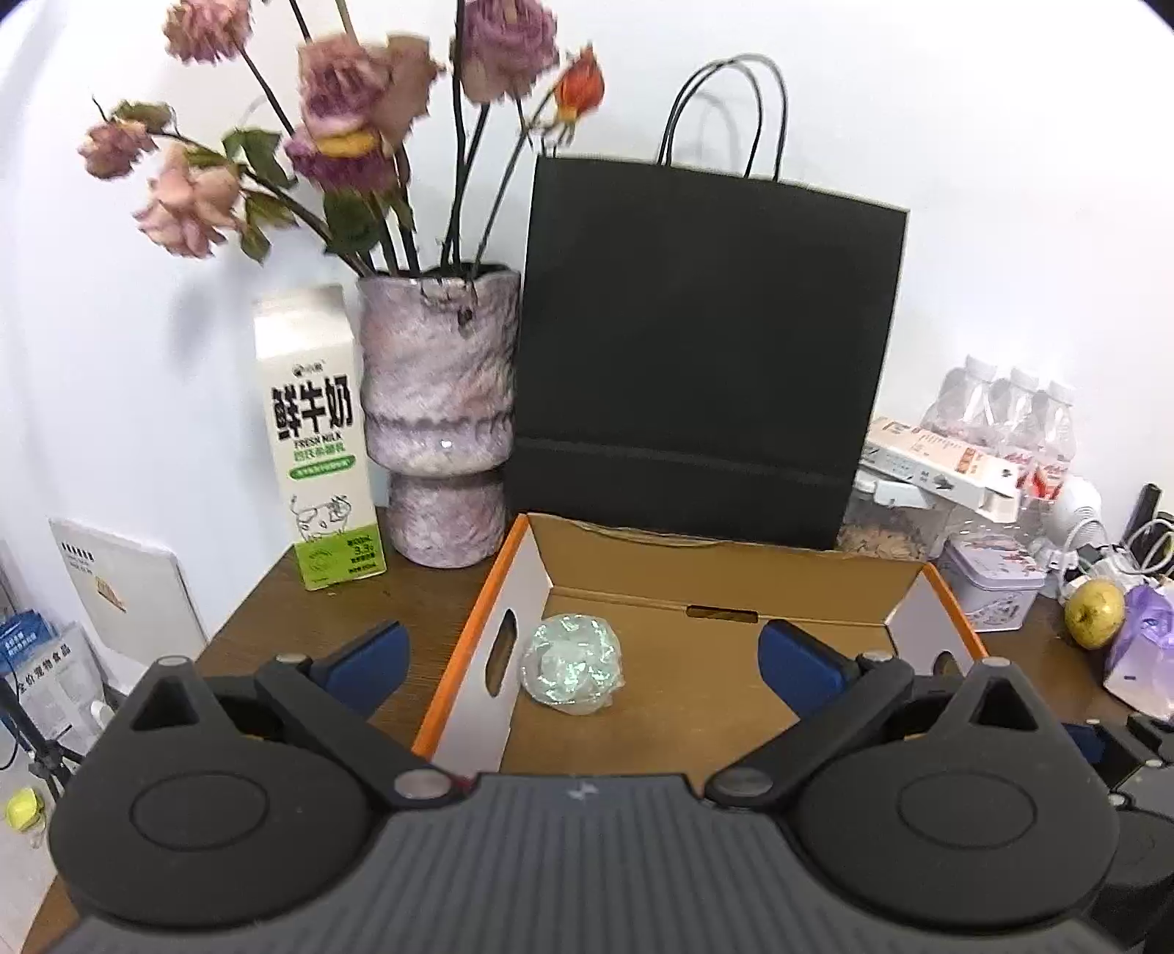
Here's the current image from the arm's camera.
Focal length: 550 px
[request] 84 millimeters wide hole, the crumpled iridescent plastic ball pass or not
True or false?
[reply] True.
[request] Ranking the black paper bag and the open cardboard box by distance from the camera, which comes out farther?
[reply] The black paper bag.
[request] Camera-to-milk carton range (mm)?
[reply] 363 millimeters.
